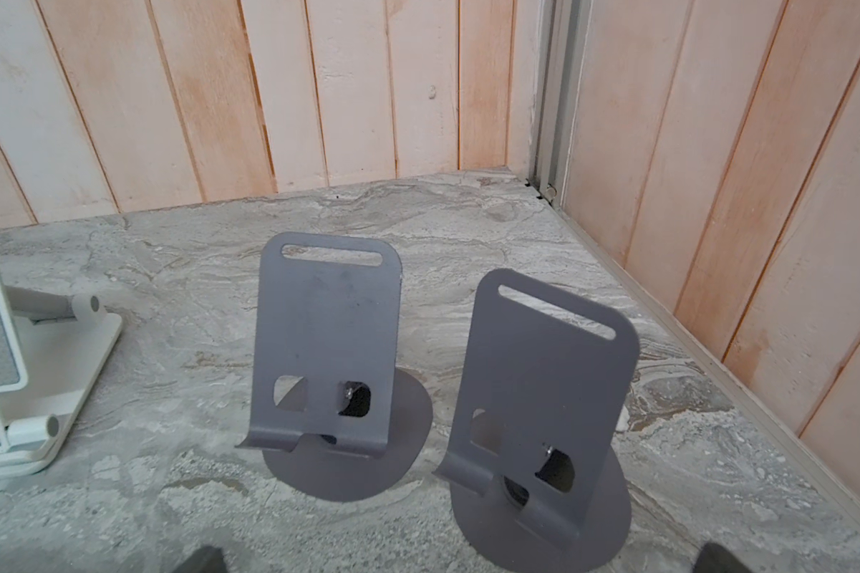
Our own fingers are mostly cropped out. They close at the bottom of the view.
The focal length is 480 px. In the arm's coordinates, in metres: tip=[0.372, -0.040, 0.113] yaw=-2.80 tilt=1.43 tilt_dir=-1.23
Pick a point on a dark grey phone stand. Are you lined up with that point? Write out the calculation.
Dark grey phone stand: at (530, 465)
Where the gripper would land, going straight down: below the picture
Gap right in the picture: about 0.028 m
Gap up in the picture: about 0.064 m
Picture right, in the arm's axes = (cos(yaw), sin(yaw)) = (cos(-2.80), sin(-2.80)) = (-0.942, -0.335)
Picture up, in the arm's axes = (-sin(yaw), cos(yaw)) = (0.335, -0.942)
Move = gap right * picture right + gap up * picture up = 0.028 * (-0.942, -0.335) + 0.064 * (0.335, -0.942) = (-0.005, -0.070) m
New position = tip + move = (0.372, -0.040) + (-0.005, -0.070) = (0.367, -0.110) m
Length of the move = sqrt((-0.005)^2 + (-0.070)^2) = 0.070 m
Lined up (within 0.02 m)? 0.070 >= 0.02, so no
